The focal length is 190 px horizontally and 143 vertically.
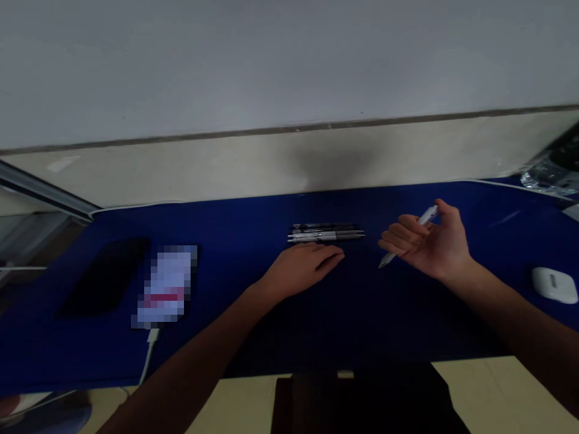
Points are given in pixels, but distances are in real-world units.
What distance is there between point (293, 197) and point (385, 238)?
24.7cm

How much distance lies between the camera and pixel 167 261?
0.390 metres

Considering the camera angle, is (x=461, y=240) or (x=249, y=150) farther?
(x=249, y=150)

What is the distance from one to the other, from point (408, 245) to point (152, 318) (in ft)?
1.314

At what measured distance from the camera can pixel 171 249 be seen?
38.8cm

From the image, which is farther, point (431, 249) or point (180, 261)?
point (180, 261)

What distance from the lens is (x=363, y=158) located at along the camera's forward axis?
0.351m

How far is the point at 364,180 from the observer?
0.405 metres

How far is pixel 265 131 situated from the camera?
12.93 inches

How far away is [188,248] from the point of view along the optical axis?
39.3 cm

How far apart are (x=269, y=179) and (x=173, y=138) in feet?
0.584

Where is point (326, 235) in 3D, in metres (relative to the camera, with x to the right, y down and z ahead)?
(0.072, 0.048, 0.353)

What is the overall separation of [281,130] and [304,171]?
0.106 m

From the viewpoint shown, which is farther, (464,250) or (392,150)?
(392,150)

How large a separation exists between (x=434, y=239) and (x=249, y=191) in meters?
0.368

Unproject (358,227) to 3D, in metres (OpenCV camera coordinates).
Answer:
(0.136, 0.028, 0.350)

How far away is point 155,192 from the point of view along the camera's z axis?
44.6cm

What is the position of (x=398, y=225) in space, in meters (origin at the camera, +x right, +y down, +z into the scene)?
(0.152, 0.017, 0.240)

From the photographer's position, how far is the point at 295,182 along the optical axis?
40.9cm

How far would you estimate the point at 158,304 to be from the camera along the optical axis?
326 mm

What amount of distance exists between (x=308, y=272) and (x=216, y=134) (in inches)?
13.11
